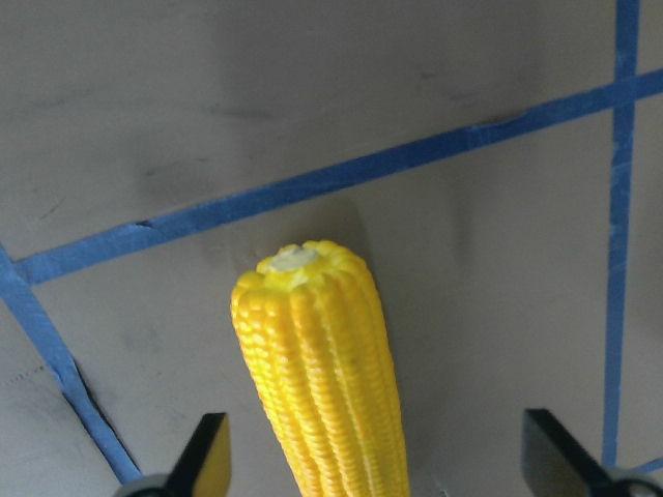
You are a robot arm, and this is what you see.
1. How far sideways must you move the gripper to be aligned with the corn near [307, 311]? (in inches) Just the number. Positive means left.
0.8
